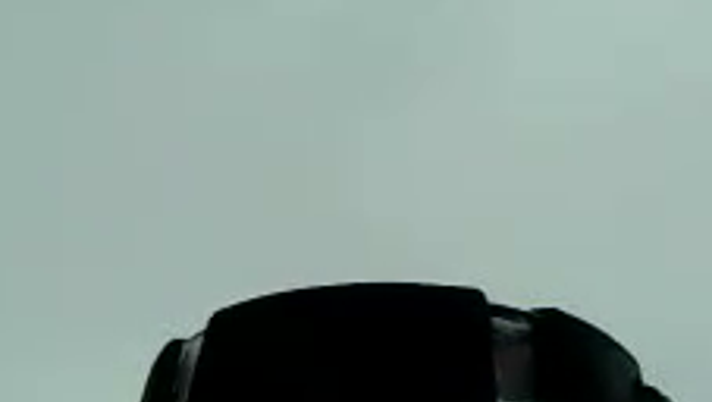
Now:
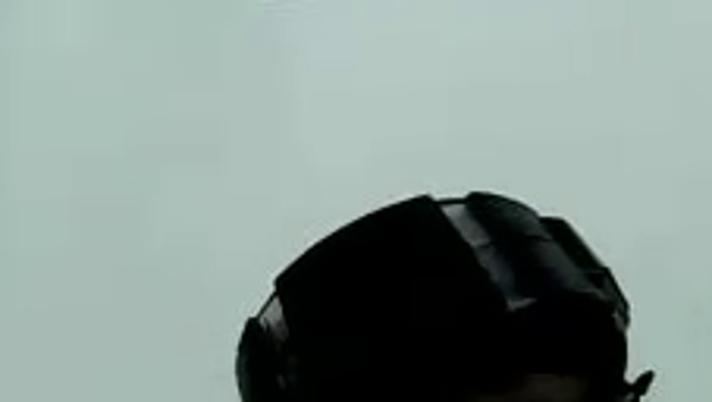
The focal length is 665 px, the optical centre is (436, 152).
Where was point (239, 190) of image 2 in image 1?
[334, 121]
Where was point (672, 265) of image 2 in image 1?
out of view
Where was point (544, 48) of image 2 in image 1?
out of view
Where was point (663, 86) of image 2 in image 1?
out of view
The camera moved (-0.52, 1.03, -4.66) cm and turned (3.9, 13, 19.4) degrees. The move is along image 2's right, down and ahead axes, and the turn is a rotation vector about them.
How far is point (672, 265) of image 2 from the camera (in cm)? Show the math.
In image 1: out of view, so can't triangulate
Estimated depth ≈ 23.7 cm
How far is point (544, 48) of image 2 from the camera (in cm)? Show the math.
In image 1: out of view, so can't triangulate
Estimated depth ≈ 37.6 cm
